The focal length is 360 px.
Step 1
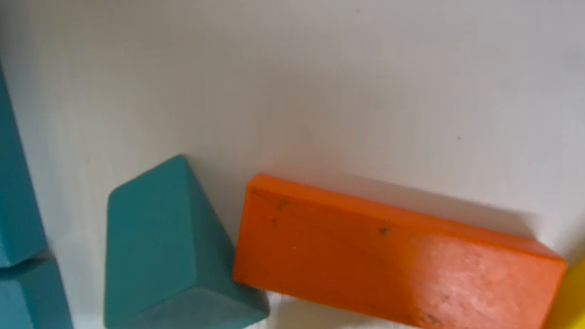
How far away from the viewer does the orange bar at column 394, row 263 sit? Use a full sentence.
The range from the camera to the orange bar at column 394, row 263 is 9.7 cm.
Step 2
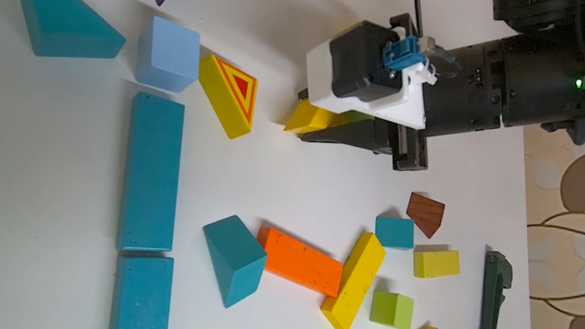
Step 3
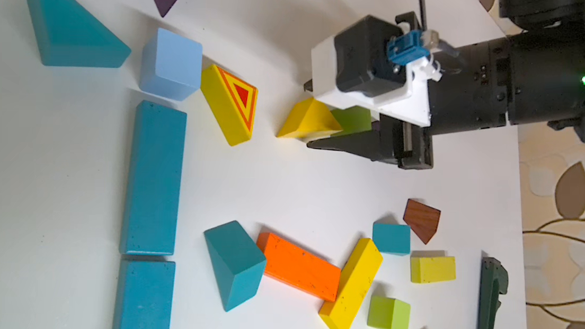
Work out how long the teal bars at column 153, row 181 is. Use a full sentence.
Taking its longest dimension, the teal bars at column 153, row 181 measures about 9.0 cm.
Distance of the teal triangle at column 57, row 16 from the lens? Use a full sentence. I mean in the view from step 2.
From where the picture was taken, the teal triangle at column 57, row 16 is about 17.8 cm away.
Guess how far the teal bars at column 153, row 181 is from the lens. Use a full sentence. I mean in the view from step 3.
The teal bars at column 153, row 181 appears at a camera distance of 22.1 cm.
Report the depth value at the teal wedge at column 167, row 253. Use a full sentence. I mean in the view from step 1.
The camera sees the teal wedge at column 167, row 253 at a depth of 9.3 cm.
